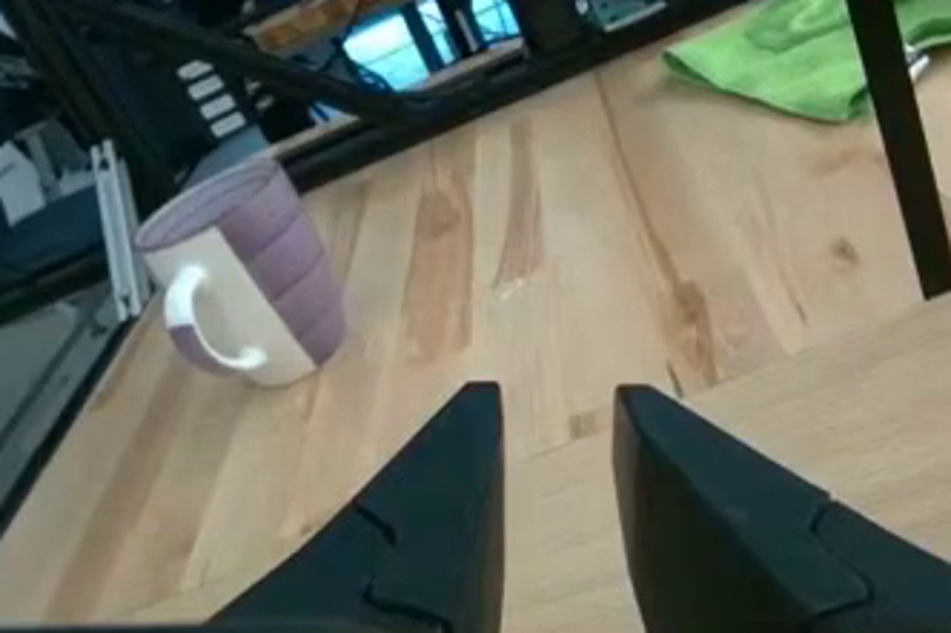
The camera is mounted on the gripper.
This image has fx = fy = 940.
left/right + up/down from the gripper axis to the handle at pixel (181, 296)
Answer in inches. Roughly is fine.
Move the gripper 6 inches to the left and 4 inches down.
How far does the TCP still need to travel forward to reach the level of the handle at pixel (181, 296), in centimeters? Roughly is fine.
Approx. 31 centimeters.
